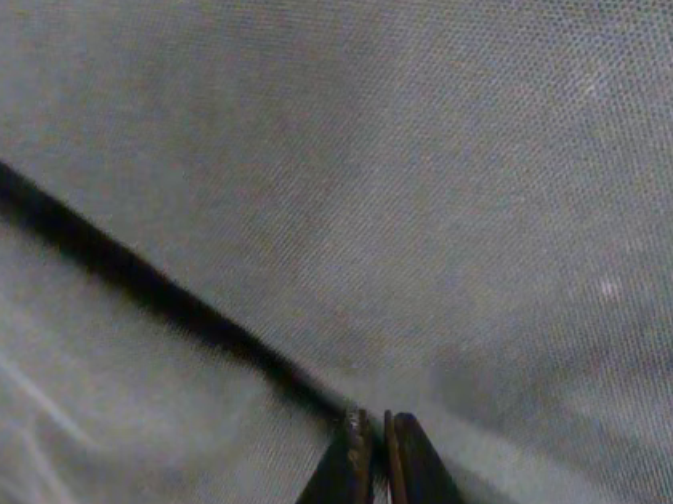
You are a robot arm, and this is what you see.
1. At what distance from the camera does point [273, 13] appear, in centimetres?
9.4 centimetres.
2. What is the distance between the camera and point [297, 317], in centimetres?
11.7 centimetres.
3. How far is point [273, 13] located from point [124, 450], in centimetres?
12.1 centimetres.
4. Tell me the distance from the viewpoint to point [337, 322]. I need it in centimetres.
11.3 centimetres.
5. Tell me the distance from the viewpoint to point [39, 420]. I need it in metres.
0.160 metres.
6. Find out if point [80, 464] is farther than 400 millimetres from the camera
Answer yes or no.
No.
